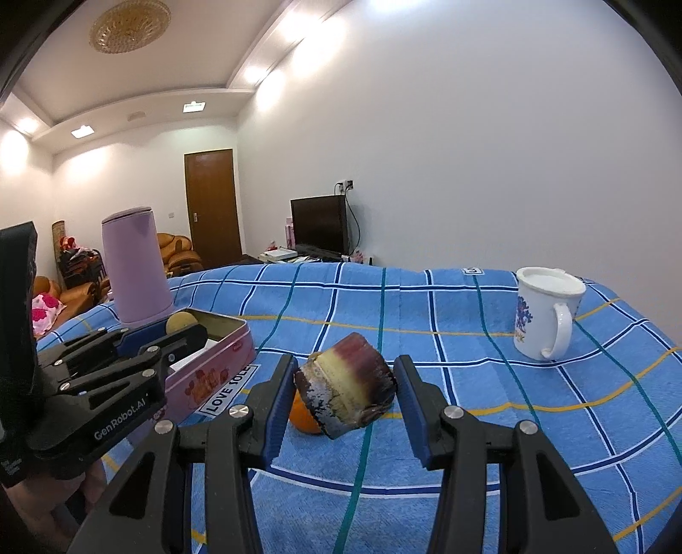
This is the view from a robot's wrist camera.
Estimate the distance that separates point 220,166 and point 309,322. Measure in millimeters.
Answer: It's about 4459 millimeters.
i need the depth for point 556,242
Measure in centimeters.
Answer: I'd say 84.6 centimeters.
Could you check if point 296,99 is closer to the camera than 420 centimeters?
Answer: yes
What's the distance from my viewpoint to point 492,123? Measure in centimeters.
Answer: Around 90.7 centimeters.
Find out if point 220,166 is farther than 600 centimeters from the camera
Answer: no
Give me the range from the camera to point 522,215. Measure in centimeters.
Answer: I'd say 95.3 centimeters.
